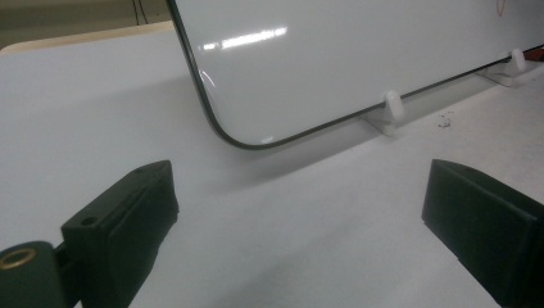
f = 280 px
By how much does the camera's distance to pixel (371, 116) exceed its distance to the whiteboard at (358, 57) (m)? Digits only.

0.027

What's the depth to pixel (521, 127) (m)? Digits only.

0.231

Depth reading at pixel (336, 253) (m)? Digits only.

0.147

